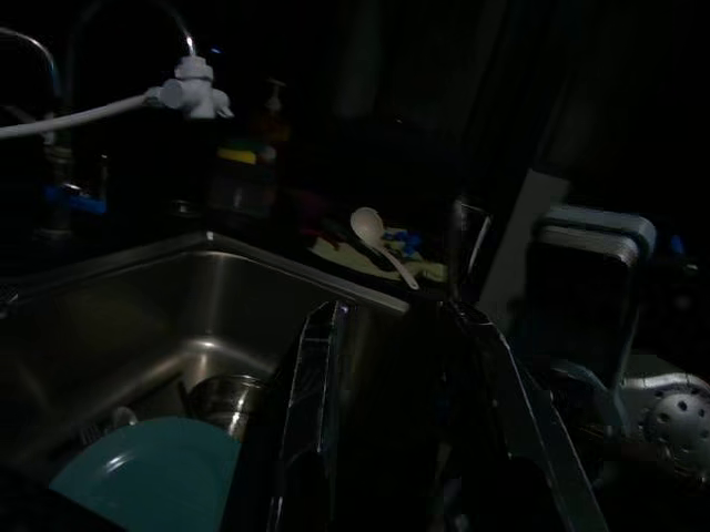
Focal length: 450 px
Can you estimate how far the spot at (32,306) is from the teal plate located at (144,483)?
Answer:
22.0cm
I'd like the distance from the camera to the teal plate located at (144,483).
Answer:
47.1cm
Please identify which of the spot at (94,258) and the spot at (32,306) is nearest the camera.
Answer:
the spot at (32,306)
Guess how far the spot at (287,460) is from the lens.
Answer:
6.4cm
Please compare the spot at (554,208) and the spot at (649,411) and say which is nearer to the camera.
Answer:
the spot at (554,208)
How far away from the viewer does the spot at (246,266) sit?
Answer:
74.0cm
